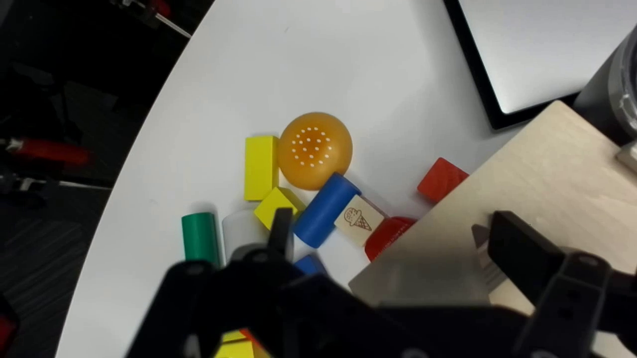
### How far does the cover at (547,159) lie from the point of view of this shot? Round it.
16 cm.

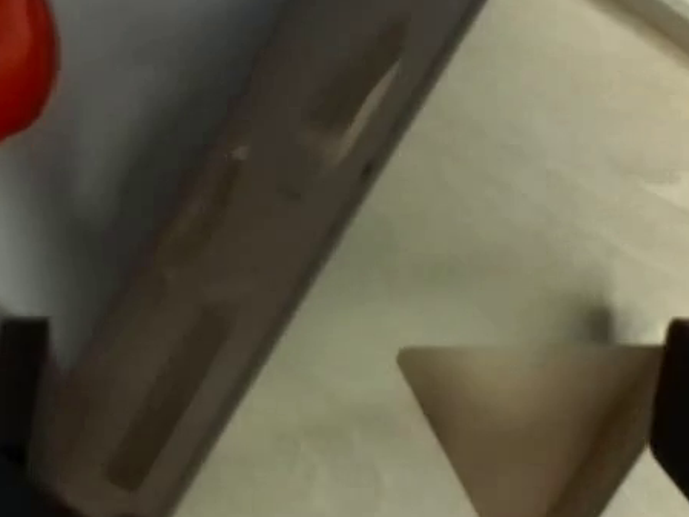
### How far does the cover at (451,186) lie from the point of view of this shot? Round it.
16 cm.

